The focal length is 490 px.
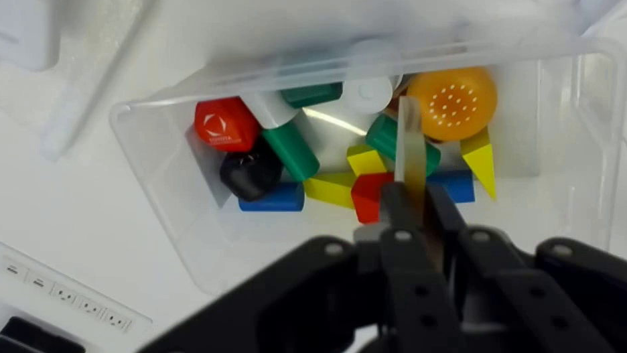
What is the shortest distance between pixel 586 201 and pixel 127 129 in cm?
35.0

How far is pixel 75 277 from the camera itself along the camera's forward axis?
652 millimetres

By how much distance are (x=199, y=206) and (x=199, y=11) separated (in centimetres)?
16.4

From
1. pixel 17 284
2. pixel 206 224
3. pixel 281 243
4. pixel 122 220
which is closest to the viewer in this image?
pixel 206 224

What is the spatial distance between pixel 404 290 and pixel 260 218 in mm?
407

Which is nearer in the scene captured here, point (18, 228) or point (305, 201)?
point (305, 201)

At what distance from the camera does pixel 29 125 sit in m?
0.50

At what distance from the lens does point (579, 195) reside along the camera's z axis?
16.38 inches

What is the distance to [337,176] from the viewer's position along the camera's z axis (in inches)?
17.81

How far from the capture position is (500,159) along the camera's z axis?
1.398 ft

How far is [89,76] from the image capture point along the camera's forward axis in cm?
43.5

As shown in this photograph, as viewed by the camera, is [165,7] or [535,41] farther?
[165,7]

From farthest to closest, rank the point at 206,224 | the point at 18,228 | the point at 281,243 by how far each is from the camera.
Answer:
the point at 18,228
the point at 281,243
the point at 206,224

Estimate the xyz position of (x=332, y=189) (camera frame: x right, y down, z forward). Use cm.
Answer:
(1.7, 1.1, 44.7)

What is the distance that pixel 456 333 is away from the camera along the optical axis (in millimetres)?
86

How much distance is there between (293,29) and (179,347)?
1.114 ft

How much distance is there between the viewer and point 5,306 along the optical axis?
0.72 metres

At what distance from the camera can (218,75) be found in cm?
38.8

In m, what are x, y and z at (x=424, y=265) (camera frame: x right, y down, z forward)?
(0.025, 0.020, 0.113)

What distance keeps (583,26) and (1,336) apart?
0.82m

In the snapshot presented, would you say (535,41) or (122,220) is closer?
(535,41)

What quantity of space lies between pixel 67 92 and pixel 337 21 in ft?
0.84

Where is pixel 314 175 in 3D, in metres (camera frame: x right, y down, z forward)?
(0.001, -0.001, 0.458)
